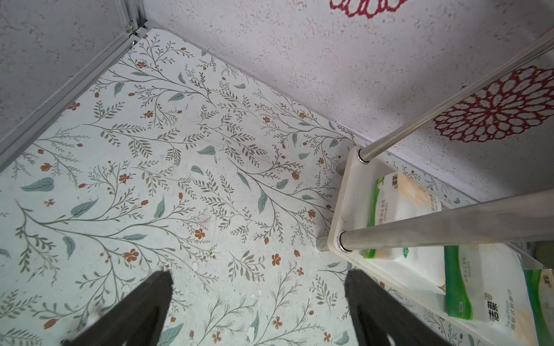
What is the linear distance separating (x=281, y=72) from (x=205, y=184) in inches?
11.44

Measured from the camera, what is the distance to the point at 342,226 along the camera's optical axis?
29.4cm

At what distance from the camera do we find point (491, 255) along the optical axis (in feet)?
0.951

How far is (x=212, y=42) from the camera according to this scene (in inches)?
17.00

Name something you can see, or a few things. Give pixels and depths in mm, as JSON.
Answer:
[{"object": "floral table covering", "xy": [179, 179], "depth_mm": 311}, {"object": "white tissue packs", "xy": [485, 285], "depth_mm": 269}]

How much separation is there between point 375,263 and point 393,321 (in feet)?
0.825

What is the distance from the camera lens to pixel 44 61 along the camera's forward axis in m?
0.313

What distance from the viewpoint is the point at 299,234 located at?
1.102 ft

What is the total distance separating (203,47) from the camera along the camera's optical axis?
1.456ft

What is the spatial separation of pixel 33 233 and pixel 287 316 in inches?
13.70

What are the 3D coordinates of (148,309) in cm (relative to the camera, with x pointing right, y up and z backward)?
(-4.5, -5.1, -7.6)

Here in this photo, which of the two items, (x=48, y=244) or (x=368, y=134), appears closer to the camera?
(x=48, y=244)

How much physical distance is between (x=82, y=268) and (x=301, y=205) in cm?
32.2

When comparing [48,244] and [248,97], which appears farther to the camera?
[248,97]

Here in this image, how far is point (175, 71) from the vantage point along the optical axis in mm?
382

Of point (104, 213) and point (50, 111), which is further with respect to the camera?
point (50, 111)

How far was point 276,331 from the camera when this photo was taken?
10.83 inches

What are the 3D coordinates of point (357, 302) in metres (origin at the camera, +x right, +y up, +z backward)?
(0.042, -0.054, -0.086)
